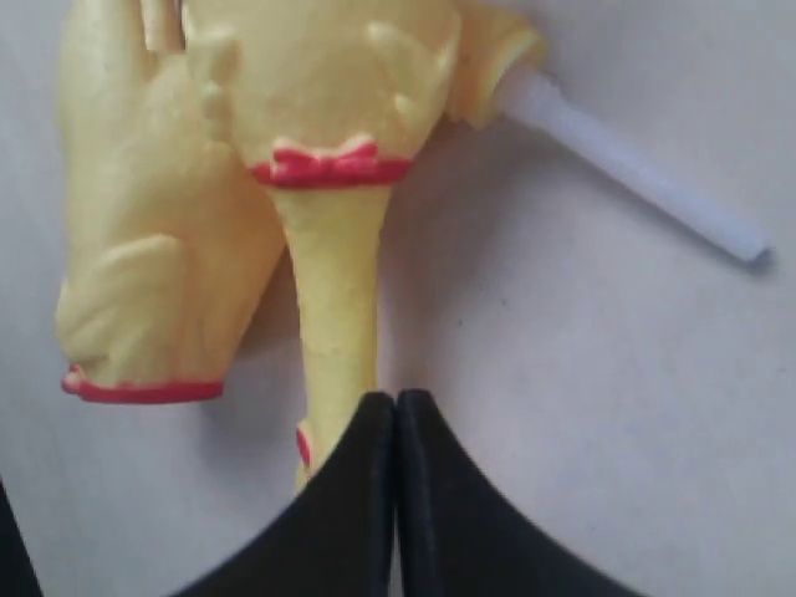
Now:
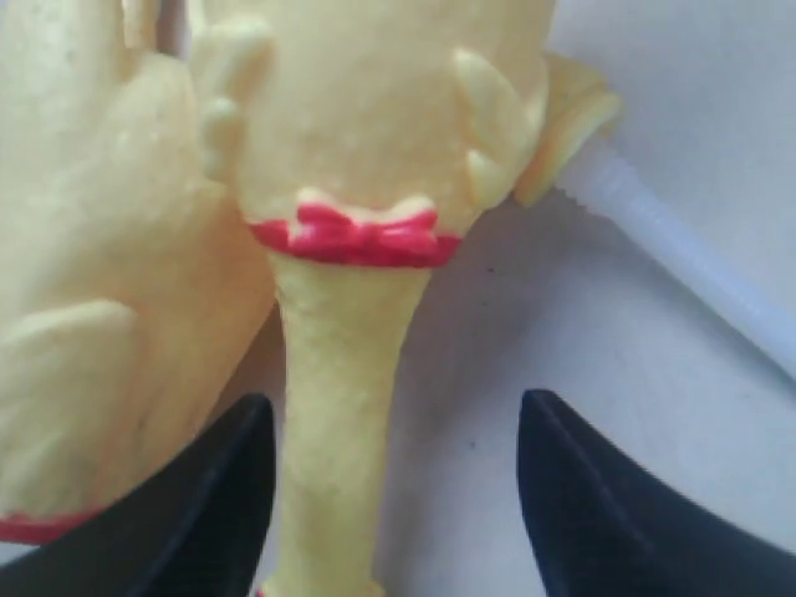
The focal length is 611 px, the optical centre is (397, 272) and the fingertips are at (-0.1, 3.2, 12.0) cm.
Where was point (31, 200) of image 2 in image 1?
[99, 170]
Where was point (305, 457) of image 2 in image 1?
[314, 332]
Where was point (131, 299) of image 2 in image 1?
[178, 232]
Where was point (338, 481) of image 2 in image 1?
[339, 345]
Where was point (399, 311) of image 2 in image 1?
[364, 220]
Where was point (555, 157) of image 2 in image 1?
[483, 87]
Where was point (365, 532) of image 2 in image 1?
[364, 379]
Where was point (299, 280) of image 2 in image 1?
[287, 205]
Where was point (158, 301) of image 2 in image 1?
[198, 232]
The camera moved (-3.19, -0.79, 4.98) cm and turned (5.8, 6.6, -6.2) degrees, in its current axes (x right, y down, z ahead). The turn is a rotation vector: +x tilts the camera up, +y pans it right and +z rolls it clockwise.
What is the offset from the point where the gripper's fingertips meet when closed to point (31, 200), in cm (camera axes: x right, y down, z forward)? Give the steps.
Same point in image 1: (99, 170)
Lens distortion: small
Corrected for the turn = (99, 170) rotated by (-5.8, -6.6, 6.2) degrees = (22, 191)
Parallax in x = 22 − 31 = -9 px, too small to triangulate
Estimated depth ≈ 13.5 cm
Right of the camera = (x − centre x) × depth ÷ focal length = (31 − 397) × 13.5 ÷ 611 = -8.1 cm
Down from the camera = (y − centre y) × depth ÷ focal length = (200 − 272) × 13.5 ÷ 611 = -1.6 cm
Offset = (right, down, depth) − fingertips = (-8.1, -1.6, 13.5) − (-0.1, 3.2, 12.0) = (-8.0, -4.8, 1.5) cm
Between the fingers? no
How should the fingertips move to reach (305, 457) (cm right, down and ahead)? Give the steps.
Same point in image 1: (314, 332)
Lens distortion: small
Corrected for the turn = (314, 332) rotated by (-5.8, -6.6, 6.2) degrees = (229, 384)
Parallax in x = 229 − 305 = -76 px
Pixels from centre = 229 − 397 = -168 px
Depth = (focal length × move right − pixels from centre × move ahead) ÷ parallax = (611 × (-3.19) − (-168) × 4.98) ÷ (-76) = (-1949.09 − (-836.64)) ÷ (-76) = -1112.45 ÷ (-76) = 14.6 cm
Right of the camera = (x − centre x) × depth ÷ focal length = (305 − 397) × 14.6 ÷ 611 = -2.2 cm
Down from the camera = (y − centre y) × depth ÷ focal length = (457 − 272) × 14.6 ÷ 611 = 4.4 cm
Offset = (right, down, depth) − fingertips = (-2.2, 4.4, 14.6) − (-0.1, 3.2, 12.0) = (-2.1, 1.2, 2.6) cm
Between the fingers? no
